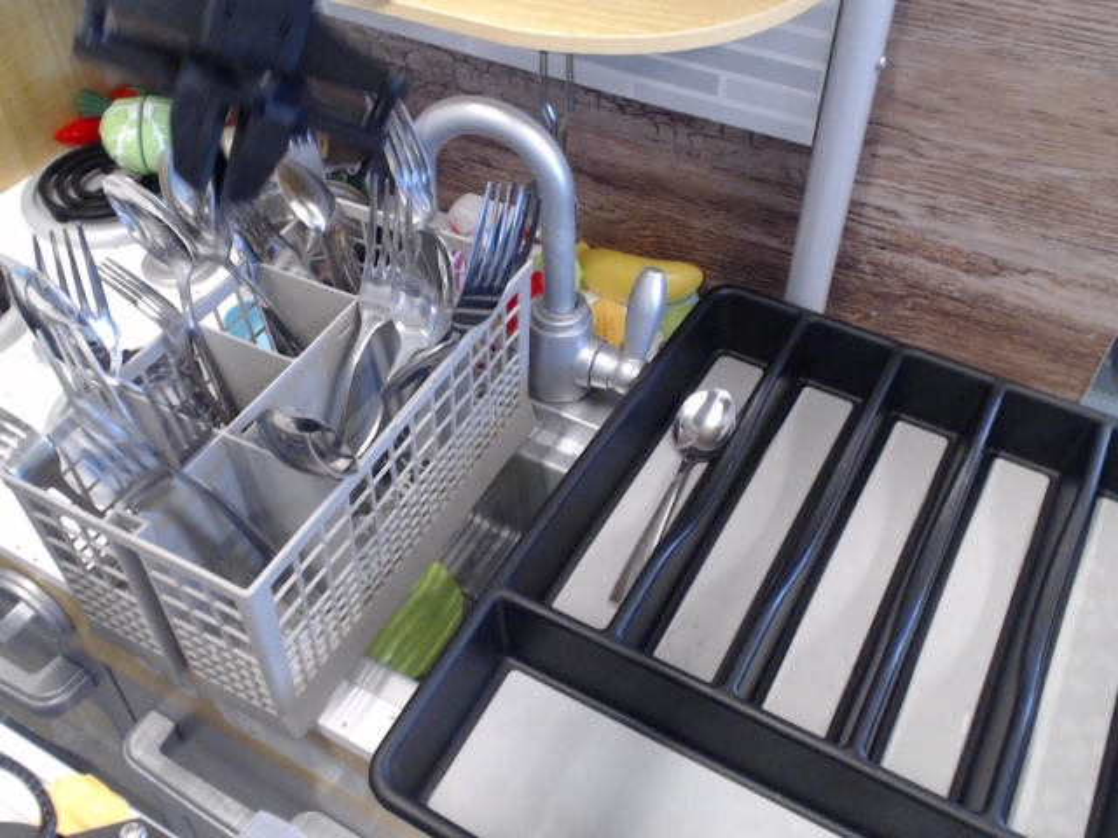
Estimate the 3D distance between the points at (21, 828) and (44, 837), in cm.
0.7
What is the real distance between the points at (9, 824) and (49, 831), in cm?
1.1
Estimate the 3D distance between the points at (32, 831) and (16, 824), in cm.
0.5
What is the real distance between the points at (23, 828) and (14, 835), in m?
0.002
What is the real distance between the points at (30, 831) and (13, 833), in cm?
0.4
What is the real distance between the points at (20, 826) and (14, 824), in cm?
0.2
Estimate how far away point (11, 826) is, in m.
0.261
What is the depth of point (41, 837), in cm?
25.9
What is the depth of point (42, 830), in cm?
26.0
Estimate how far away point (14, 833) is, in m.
0.260
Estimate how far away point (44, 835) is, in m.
0.259
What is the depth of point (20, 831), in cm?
26.0
